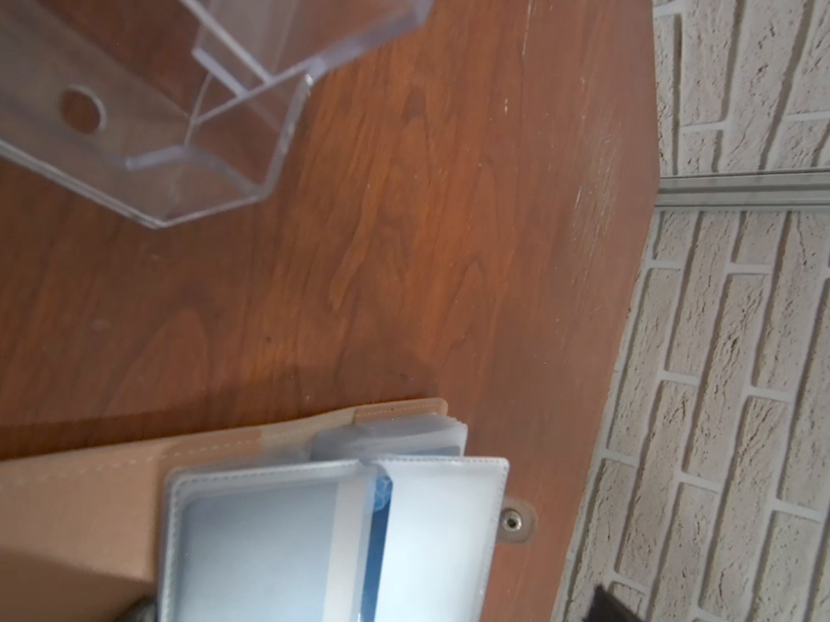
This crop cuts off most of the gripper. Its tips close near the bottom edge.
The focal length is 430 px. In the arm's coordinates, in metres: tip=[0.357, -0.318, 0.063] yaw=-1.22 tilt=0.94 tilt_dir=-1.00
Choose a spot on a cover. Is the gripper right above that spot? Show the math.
Cover: pixel (38, 535)
Spot straight below the gripper: (283, 550)
Offset right in the image ≈ -0.044 m
Offset up in the image ≈ 0.025 m
Image right, in the arm's axes = (cos(yaw), sin(yaw)) = (cos(-1.22), sin(-1.22)) = (0.344, -0.939)
Image up, in the arm's axes = (-sin(yaw), cos(yaw)) = (0.939, 0.344)
Move = offset right · image right + offset up · image up = -0.044 · (0.344, -0.939) + 0.025 · (0.939, 0.344) = (0.008, 0.050) m
Goal = tip + move = (0.357, -0.318) + (0.008, 0.050) = (0.365, -0.268) m
Distance to move = √(0.008² + 0.050²) = 0.051 m
Lined up (within 0.02 m)? 0.051 ≥ 0.02, so no
